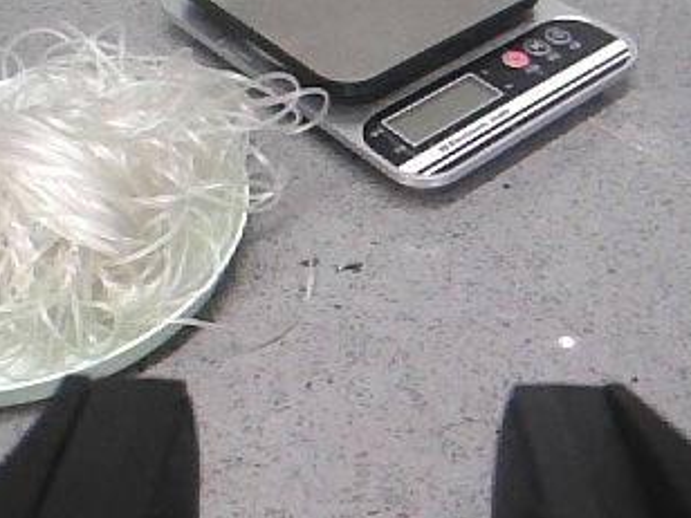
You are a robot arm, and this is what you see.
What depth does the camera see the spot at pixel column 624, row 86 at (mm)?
Maybe 517 millimeters.
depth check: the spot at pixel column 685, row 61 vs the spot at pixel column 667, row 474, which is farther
The spot at pixel column 685, row 61 is further.
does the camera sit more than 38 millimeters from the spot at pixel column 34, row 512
yes
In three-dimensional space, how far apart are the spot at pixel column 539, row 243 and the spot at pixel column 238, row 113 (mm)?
I'd say 131 millimeters.
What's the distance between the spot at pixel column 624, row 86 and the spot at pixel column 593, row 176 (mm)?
About 70 millimeters apart.
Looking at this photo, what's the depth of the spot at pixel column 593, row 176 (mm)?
471 millimeters.
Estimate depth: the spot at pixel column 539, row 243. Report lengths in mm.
That's 441 millimeters.
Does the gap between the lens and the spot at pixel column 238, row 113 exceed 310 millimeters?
yes
